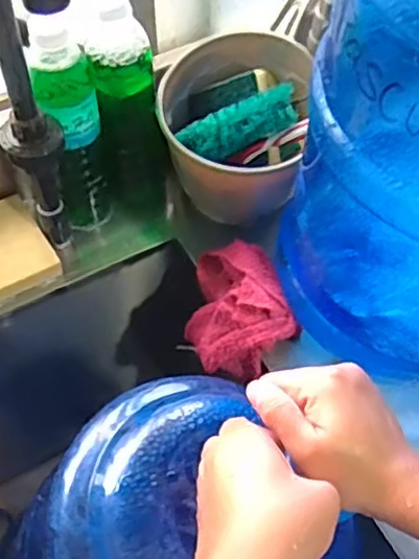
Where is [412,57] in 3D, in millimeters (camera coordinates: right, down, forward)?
(108, -115, 369)

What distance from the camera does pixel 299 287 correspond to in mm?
599

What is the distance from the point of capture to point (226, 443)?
0.340 m

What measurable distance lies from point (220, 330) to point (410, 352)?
0.170 metres

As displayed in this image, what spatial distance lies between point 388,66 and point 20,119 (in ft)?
0.980

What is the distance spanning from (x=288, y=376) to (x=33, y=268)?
0.347 m

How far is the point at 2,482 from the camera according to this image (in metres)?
0.954

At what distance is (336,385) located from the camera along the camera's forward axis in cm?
36.8

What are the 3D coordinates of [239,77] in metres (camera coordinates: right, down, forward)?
(0.031, -0.197, 0.694)

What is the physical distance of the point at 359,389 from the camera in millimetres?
371

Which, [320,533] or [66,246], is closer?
[320,533]

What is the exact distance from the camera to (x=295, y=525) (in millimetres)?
287

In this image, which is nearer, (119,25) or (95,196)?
(119,25)

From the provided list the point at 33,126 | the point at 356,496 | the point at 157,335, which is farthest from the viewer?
the point at 157,335

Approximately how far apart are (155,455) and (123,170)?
1.098 ft

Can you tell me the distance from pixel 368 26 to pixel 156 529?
0.329m

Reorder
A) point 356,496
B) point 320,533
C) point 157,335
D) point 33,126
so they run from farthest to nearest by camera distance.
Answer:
point 157,335
point 33,126
point 356,496
point 320,533

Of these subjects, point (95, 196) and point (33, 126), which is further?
point (95, 196)

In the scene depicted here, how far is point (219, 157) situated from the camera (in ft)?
2.168

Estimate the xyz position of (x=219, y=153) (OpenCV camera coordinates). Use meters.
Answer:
(0.010, -0.119, 0.659)

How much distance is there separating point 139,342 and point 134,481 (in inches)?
20.37

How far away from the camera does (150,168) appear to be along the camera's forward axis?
0.693 meters

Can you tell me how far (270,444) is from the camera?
0.331 m
